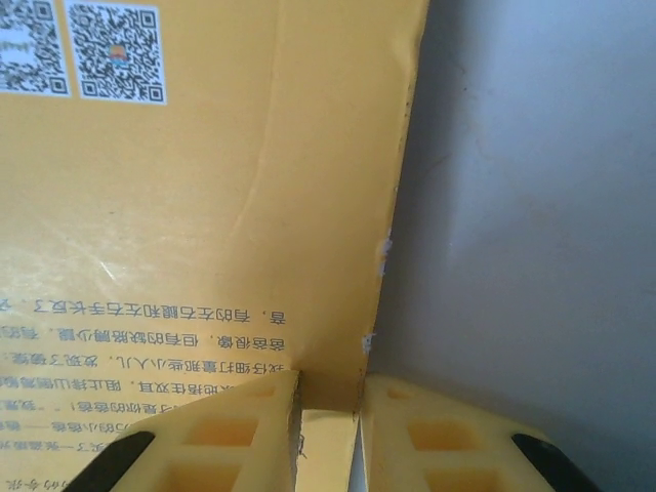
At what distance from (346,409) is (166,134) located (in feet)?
0.224

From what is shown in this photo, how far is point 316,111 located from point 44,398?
3.61 inches

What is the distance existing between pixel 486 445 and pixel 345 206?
4.5 cm

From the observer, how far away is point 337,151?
0.227 ft

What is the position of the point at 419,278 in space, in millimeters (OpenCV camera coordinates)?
(18, 6, 80)

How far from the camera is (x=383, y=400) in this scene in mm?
75

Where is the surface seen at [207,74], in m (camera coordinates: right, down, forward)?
(-0.019, -0.027, 0.063)

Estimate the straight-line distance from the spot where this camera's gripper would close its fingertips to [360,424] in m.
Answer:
0.013

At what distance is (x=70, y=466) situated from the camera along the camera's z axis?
0.340ft

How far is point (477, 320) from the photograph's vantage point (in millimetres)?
75

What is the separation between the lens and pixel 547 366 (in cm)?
6.9

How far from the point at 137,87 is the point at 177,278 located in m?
0.036

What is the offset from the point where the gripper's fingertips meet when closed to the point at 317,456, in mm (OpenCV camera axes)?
(-4, 19, 6)

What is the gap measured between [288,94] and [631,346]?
6.6 cm

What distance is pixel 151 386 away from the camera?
9.1cm

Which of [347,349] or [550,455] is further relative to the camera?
[347,349]

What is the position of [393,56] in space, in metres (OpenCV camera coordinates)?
(0.010, -0.029, 0.062)

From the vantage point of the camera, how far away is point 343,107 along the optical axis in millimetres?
66

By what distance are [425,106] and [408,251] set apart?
0.089ft

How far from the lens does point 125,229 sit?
0.248 feet

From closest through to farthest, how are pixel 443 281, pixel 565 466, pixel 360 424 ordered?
pixel 565 466 → pixel 443 281 → pixel 360 424

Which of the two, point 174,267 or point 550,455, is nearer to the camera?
point 550,455

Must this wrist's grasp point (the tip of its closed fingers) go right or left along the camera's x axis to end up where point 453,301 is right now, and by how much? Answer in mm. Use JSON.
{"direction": "right", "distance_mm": 23}

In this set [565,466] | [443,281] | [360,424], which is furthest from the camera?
[360,424]

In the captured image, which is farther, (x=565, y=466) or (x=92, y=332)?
(x=92, y=332)

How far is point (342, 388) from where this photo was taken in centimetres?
8.9
